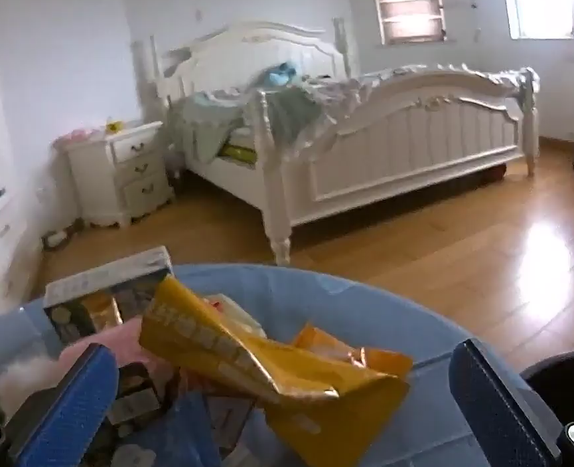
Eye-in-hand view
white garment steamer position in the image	Not in the image.
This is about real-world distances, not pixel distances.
d(point (536, 167), point (18, 447))	3.11 m.
printed box position in the image	(109, 293)
distance from camera to point (181, 98)	3.23 m.
